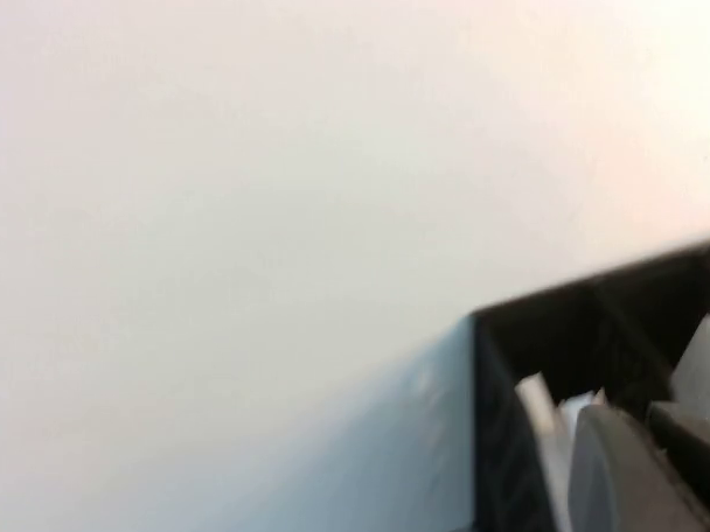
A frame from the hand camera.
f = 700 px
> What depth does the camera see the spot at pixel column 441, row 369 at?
It's about 50.8 centimeters away.
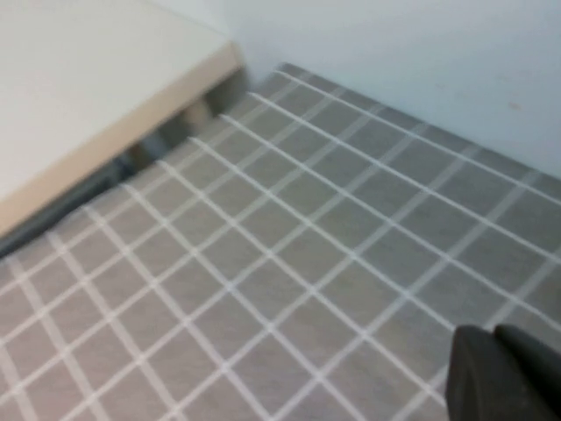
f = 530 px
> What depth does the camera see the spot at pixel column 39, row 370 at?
It's about 36.9 centimeters away.
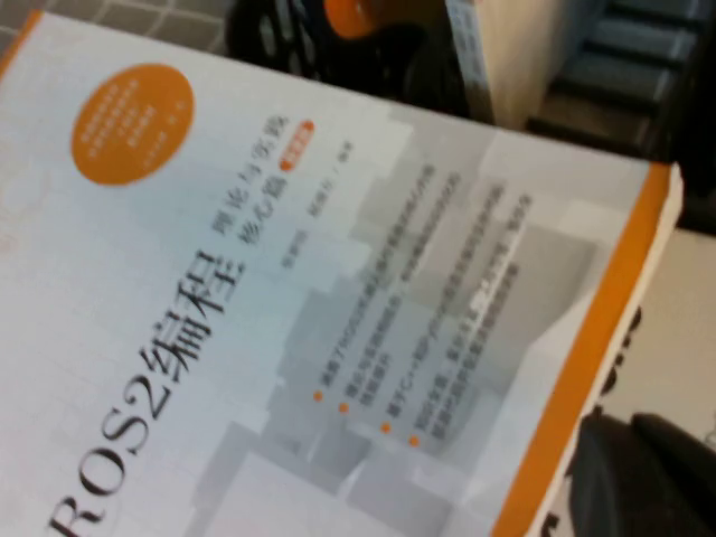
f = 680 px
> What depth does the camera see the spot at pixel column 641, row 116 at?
It's about 30.7 centimeters away.
